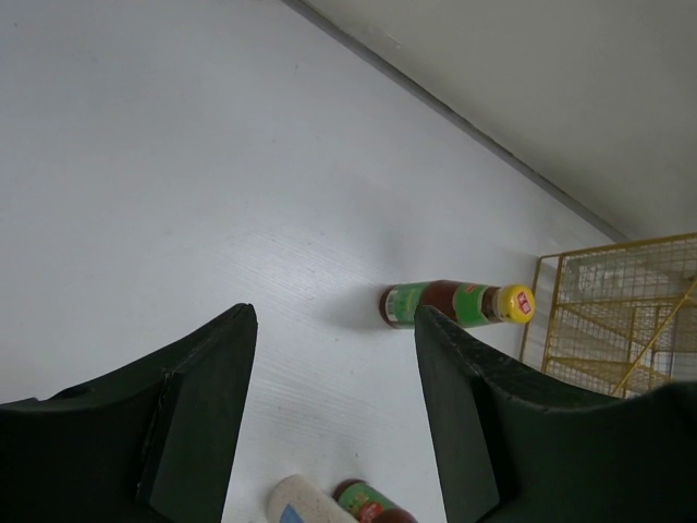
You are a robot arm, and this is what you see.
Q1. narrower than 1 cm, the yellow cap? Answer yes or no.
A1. No

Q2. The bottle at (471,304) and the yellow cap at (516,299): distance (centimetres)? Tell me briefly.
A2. ~4.3 cm

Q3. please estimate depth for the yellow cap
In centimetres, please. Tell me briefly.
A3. 34.4 cm or so.

